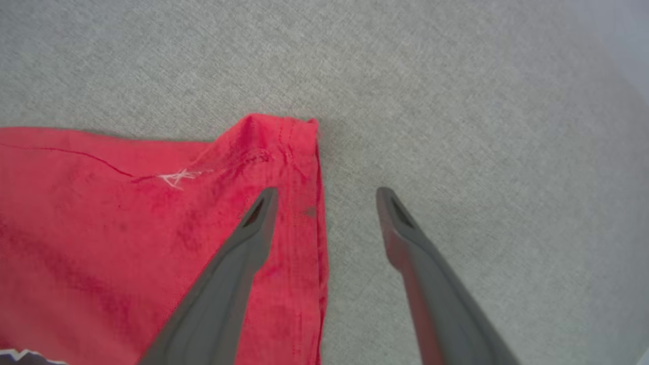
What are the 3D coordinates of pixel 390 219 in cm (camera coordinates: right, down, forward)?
(2.4, 1.5, 8.7)

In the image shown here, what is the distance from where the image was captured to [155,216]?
14.3 cm

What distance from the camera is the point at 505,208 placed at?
0.543 ft

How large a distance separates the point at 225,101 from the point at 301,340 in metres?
0.154

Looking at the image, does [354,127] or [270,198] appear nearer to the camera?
[270,198]

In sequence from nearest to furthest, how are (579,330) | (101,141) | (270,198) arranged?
1. (270,198)
2. (101,141)
3. (579,330)

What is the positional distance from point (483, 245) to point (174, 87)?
0.713 ft

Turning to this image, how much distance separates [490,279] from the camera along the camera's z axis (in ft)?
0.560

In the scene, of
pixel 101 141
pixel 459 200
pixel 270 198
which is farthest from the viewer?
pixel 459 200

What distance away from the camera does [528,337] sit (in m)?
0.183

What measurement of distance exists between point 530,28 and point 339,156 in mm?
160

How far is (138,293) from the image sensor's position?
0.145 metres

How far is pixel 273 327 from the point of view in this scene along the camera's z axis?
0.154 metres

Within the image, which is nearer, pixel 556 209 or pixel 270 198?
pixel 270 198

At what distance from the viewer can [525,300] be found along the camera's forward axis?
0.582 ft

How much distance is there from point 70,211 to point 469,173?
0.796ft

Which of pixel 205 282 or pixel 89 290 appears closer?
pixel 205 282

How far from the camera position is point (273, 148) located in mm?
144

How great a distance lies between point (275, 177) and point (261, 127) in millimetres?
29

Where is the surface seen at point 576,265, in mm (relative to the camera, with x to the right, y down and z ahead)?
(197, 69, 180)

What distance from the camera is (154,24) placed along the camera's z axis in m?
0.132

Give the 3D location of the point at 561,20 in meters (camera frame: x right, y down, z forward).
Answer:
(0.172, -0.112, 0.167)

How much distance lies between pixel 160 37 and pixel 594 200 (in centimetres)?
31.4
